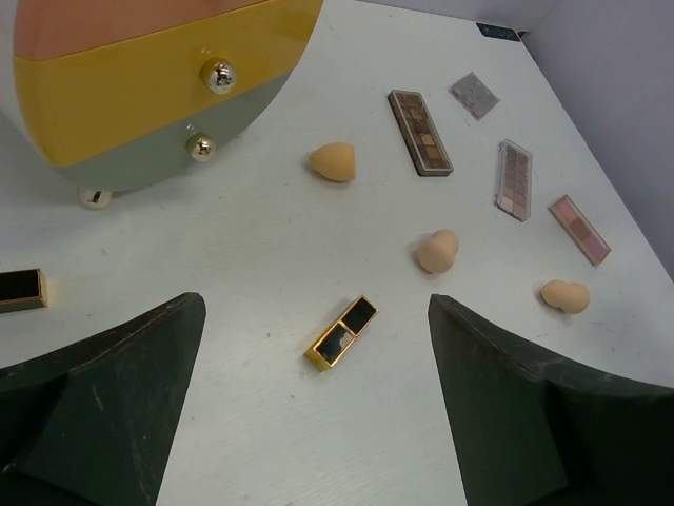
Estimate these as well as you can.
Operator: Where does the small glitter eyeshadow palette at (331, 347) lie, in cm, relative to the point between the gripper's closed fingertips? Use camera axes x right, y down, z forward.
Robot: (0.7, 6.0, 20.3)
